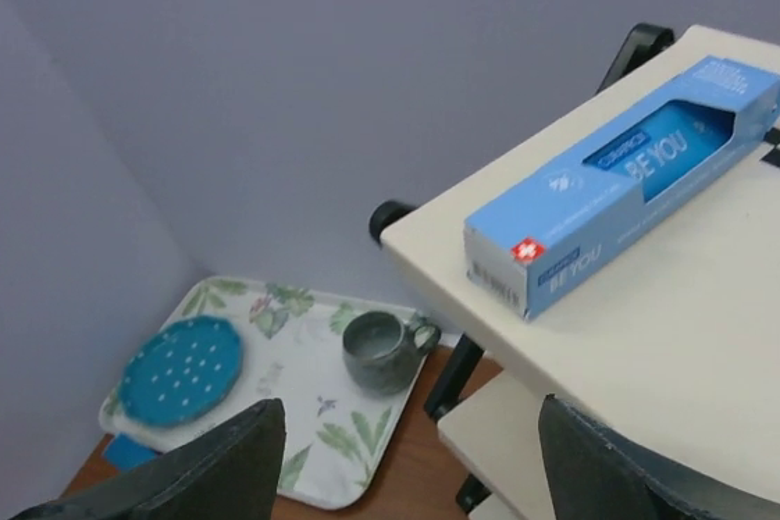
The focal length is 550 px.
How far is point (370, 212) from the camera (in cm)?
67.1
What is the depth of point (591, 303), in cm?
22.0
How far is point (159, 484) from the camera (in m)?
0.086
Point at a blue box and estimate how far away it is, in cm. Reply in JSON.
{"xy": [538, 239], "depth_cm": 19.9}
